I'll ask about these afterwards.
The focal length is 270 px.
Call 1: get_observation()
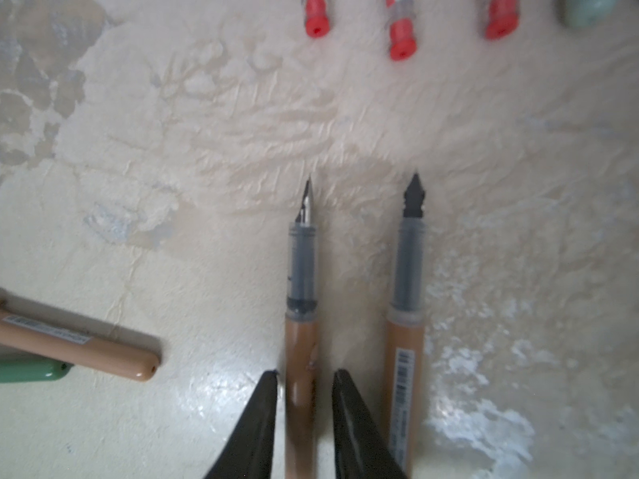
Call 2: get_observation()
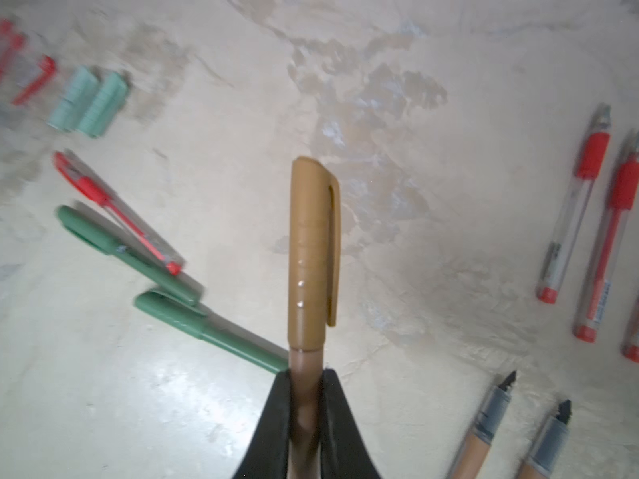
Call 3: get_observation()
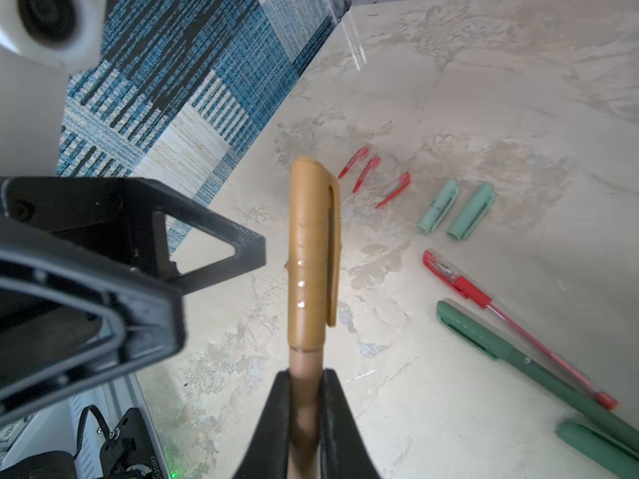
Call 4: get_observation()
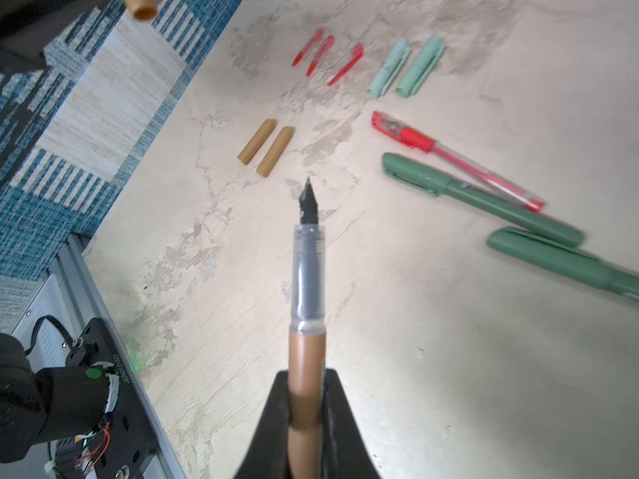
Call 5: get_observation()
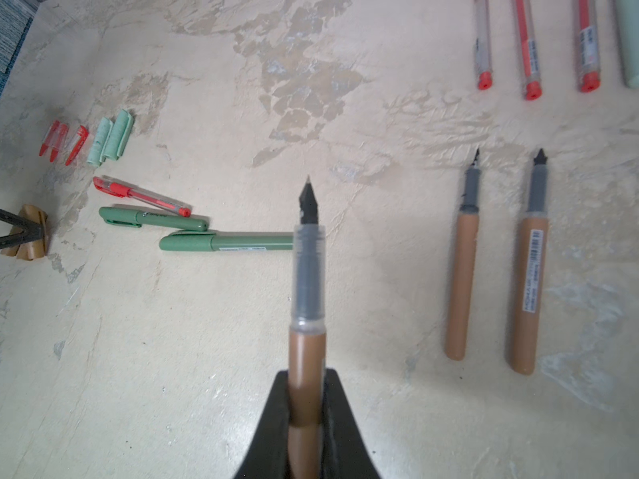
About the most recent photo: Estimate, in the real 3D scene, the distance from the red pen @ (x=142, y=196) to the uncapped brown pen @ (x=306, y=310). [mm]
264 mm
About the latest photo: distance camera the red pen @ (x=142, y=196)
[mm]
267 mm
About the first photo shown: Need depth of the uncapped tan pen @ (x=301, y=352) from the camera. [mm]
91 mm
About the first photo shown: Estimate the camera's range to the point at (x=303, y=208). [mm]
92 mm
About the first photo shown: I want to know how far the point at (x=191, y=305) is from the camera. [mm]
106 mm
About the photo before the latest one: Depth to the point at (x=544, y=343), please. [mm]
164 mm
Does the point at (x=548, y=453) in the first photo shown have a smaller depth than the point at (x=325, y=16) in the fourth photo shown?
yes
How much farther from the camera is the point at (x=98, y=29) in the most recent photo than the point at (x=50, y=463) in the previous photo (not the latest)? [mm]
120 mm
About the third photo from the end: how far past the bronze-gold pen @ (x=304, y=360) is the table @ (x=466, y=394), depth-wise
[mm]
135 mm
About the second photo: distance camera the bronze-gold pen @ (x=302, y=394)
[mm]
82 mm
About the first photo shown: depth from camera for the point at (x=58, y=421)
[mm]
119 mm
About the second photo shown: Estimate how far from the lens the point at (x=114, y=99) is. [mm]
225 mm
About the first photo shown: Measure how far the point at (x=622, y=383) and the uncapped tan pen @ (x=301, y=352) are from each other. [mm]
98 mm
